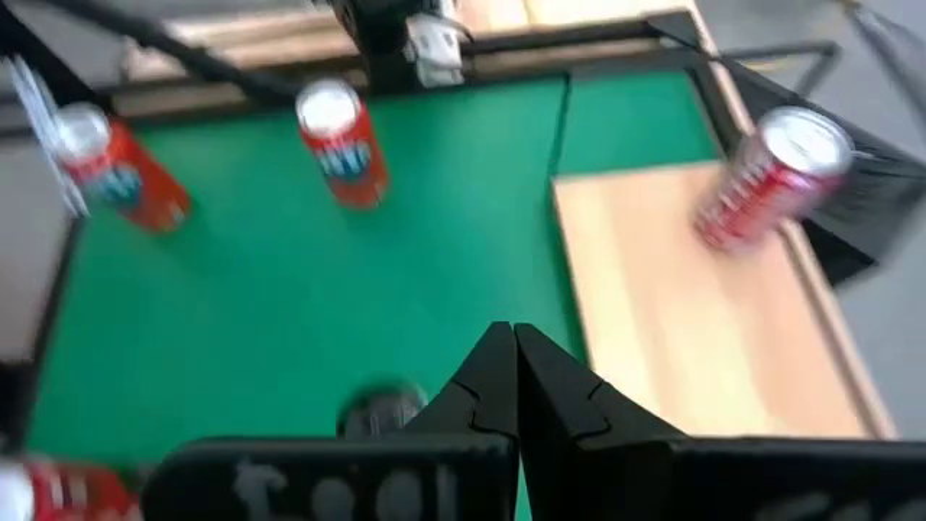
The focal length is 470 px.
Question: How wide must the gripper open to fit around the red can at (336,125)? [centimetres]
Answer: 5.6 cm.

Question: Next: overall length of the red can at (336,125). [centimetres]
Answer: 12.8 cm.

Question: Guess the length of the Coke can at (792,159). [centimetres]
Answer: 12.5 cm.

